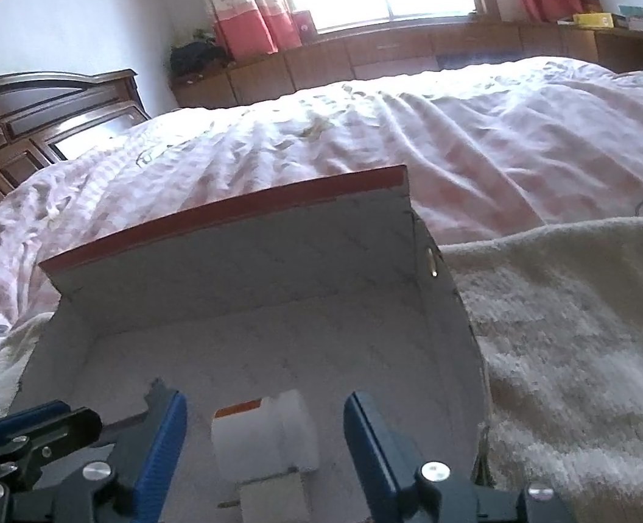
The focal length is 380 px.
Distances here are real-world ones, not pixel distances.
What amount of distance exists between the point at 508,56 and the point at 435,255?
7.877ft

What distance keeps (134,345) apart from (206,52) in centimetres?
241.6

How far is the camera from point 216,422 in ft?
0.508

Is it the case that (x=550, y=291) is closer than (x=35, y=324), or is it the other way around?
(x=550, y=291)

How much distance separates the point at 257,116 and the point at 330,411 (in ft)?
1.902

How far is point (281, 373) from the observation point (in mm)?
218

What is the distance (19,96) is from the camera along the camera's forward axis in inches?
38.22

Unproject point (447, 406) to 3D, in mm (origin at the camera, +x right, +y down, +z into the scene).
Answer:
(68, 73, 177)

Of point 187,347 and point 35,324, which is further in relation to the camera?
point 35,324

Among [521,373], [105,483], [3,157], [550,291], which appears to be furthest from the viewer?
[3,157]

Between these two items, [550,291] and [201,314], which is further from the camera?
[201,314]

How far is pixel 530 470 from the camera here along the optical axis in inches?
5.49

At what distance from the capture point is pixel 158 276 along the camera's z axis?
0.250 meters

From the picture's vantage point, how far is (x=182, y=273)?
0.820 ft

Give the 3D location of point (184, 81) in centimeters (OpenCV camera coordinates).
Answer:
(-85.1, -121.3, 214.4)

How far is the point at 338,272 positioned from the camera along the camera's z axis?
0.814 feet

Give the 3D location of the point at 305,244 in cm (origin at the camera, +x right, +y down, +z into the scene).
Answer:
(-1.0, -1.0, 23.3)

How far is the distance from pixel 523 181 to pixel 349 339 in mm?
224

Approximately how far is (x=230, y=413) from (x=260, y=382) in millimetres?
57

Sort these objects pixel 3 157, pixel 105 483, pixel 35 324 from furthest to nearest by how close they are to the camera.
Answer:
pixel 3 157 > pixel 35 324 > pixel 105 483

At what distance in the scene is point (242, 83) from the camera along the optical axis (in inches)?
84.86

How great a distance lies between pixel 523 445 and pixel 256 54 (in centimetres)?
252.6

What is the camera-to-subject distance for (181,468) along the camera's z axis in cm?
17.6
